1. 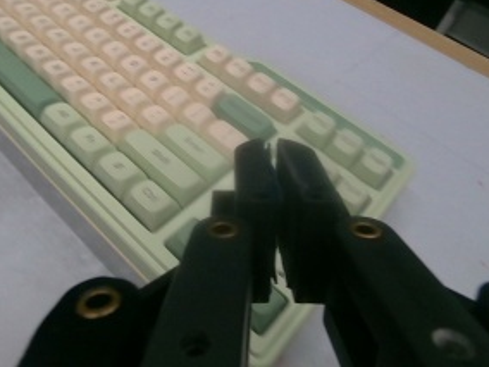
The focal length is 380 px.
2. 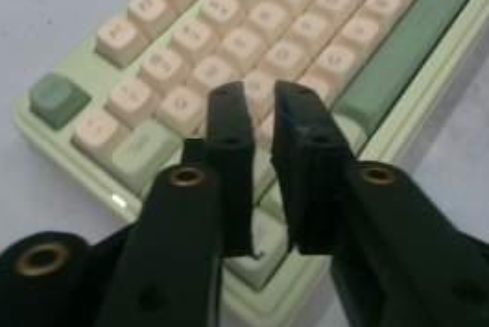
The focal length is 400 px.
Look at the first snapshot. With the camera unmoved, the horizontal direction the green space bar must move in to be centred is right.
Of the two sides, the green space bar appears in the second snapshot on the right.
